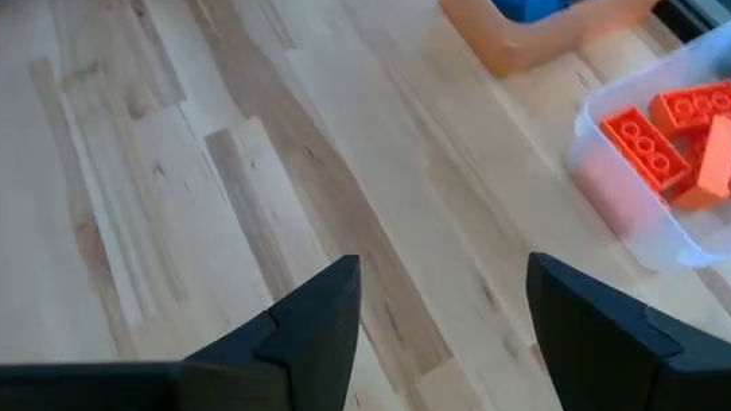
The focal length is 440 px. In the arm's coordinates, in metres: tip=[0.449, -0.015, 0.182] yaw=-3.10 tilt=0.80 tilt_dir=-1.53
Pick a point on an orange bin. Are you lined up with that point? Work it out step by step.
Orange bin: pixel (560, 34)
Where the gripper would land if it went straight down: (426, 350)
Gap right in the image ≈ 0.107 m
Gap up in the image ≈ 0.229 m
Image right, in the arm's axes = (cos(yaw), sin(yaw)) = (cos(-3.10), sin(-3.10)) = (-0.999, -0.042)
Image up, in the arm's axes = (-sin(yaw), cos(yaw)) = (0.042, -0.999)
Move = gap right · image right + gap up · image up = 0.107 · (-0.999, -0.042) + 0.229 · (0.042, -0.999) = (-0.097, -0.233) m
Goal = tip + move = (0.449, -0.015) + (-0.097, -0.233) = (0.352, -0.248) m
Length of the move = √((-0.097)² + (-0.233)²) = 0.252 m
Lined up (within 0.02 m)? 0.252 ≥ 0.02, so no
